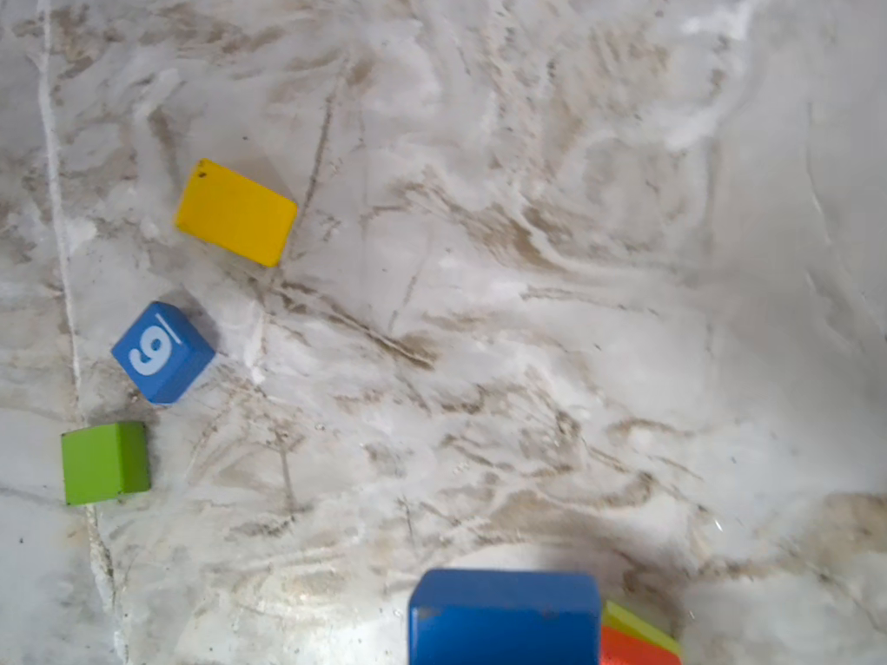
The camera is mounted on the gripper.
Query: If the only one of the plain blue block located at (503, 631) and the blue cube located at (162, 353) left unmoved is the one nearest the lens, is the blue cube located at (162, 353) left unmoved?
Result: no
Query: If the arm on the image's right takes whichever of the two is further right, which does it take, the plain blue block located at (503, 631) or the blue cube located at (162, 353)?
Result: the plain blue block
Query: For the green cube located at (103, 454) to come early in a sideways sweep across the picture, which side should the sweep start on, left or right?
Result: left
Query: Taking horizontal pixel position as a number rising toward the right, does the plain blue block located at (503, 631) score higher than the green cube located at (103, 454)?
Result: yes
